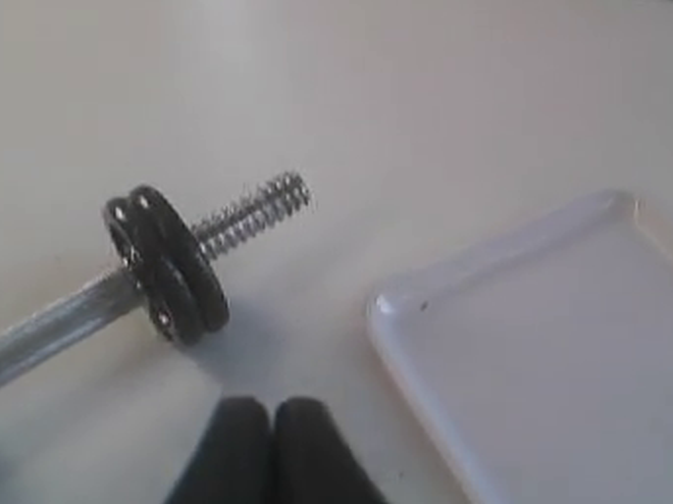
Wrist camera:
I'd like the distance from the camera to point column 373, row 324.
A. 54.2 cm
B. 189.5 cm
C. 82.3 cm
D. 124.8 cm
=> A. 54.2 cm
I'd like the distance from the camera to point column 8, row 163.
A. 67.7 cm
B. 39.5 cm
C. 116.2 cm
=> A. 67.7 cm
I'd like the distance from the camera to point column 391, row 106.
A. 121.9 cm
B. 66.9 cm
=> B. 66.9 cm
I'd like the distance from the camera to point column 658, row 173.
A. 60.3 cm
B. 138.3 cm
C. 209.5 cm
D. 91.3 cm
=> A. 60.3 cm
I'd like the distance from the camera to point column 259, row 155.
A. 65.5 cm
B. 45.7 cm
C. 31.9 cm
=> A. 65.5 cm
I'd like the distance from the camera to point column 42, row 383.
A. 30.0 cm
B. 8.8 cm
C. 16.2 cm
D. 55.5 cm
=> D. 55.5 cm
